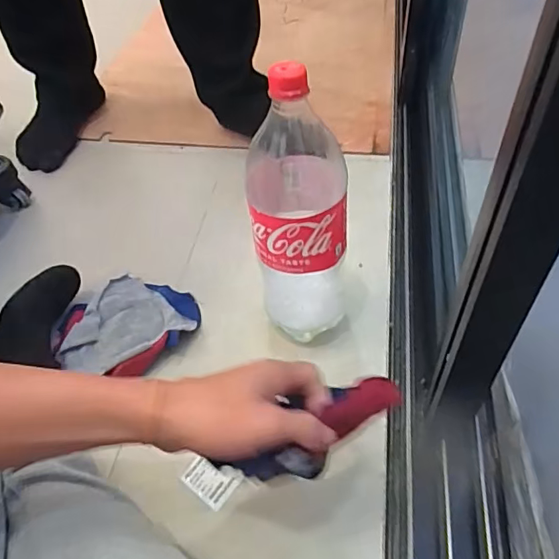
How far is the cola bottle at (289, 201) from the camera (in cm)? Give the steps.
Edges: (296, 60), (296, 342)
Real size ≈ 27.1 cm
Apparent size = 342 − 60 = 282 px
Focal length ≈ 500 px
Distance from the camera = focal length × real size ÷ apparent size = 500 × 27.1 ÷ 282 = 48.0 cm
